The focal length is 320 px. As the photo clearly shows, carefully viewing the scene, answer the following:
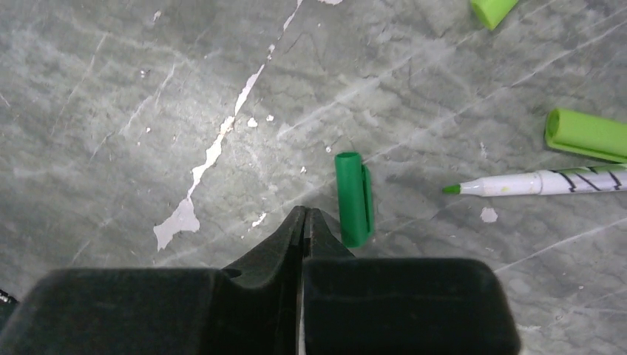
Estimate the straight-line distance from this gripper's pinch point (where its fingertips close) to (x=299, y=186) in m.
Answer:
0.015

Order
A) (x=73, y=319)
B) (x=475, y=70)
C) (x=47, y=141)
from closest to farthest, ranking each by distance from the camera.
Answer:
(x=73, y=319), (x=475, y=70), (x=47, y=141)

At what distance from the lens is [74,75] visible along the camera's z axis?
0.488ft

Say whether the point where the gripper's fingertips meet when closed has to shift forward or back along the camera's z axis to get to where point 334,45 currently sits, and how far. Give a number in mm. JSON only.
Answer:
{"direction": "back", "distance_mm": 22}

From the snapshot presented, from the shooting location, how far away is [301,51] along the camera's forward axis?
13.0 cm

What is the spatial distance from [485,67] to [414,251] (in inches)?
3.33

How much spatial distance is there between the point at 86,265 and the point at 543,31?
25.3 centimetres

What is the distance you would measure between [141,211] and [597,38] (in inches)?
8.32

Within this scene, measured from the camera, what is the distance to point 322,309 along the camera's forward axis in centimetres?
3.1

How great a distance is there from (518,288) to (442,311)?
0.489 ft

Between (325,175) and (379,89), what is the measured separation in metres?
0.044

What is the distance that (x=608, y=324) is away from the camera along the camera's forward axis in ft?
0.484

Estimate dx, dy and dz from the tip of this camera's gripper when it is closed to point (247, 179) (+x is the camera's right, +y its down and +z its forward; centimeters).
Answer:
(-2.8, -1.7, 0.3)

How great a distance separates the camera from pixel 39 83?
15.3cm

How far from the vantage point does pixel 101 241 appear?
0.588 ft

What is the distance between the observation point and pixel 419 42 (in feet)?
0.400

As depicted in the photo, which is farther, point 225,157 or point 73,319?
point 225,157

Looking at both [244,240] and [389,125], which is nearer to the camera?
[389,125]

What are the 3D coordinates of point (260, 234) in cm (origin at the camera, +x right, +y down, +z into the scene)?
(-2.9, 3.0, 16.1)

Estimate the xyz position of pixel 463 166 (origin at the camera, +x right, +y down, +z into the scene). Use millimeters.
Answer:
(61, -4, 134)

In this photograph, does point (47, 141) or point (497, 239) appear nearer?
point (497, 239)

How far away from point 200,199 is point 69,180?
0.075 metres

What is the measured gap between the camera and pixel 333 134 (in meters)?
0.139

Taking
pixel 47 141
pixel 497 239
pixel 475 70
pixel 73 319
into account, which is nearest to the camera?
pixel 73 319

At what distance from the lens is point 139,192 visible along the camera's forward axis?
0.540 feet

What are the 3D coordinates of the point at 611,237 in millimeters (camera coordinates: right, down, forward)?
(124, 26, 135)

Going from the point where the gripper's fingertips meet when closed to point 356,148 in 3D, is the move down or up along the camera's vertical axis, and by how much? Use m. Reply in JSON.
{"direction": "up", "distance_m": 0.031}
